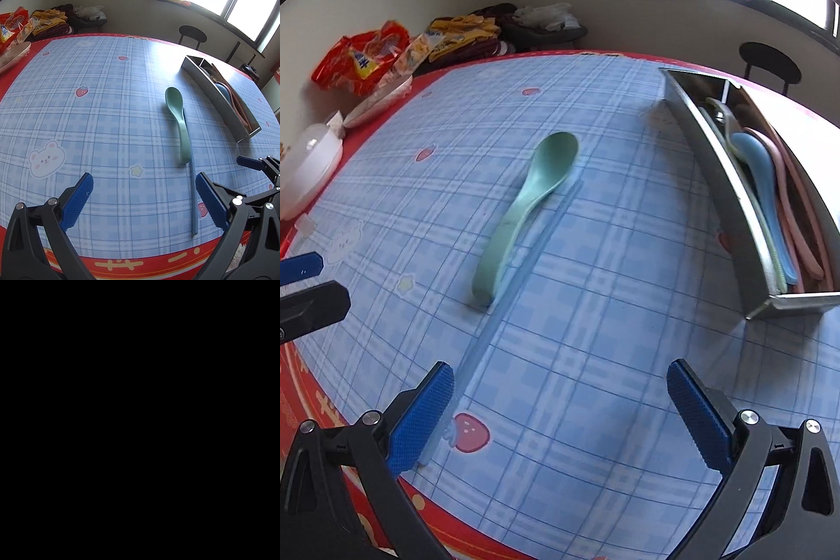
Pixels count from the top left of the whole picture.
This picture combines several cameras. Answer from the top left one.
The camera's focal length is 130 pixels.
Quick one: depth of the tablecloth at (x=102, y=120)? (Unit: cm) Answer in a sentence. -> I'd say 20.4 cm.
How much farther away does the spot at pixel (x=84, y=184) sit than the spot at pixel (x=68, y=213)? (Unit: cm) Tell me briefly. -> Estimated 3.1 cm.
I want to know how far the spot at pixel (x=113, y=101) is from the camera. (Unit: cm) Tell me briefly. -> Looks like 22.7 cm.
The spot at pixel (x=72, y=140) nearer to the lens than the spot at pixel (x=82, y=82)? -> yes
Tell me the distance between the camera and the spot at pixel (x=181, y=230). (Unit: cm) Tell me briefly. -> Roughly 14.7 cm.
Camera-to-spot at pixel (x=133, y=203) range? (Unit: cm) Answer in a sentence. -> It's 15.7 cm away.
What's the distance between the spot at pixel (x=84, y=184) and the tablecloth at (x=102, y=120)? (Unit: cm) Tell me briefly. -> Around 12.9 cm.
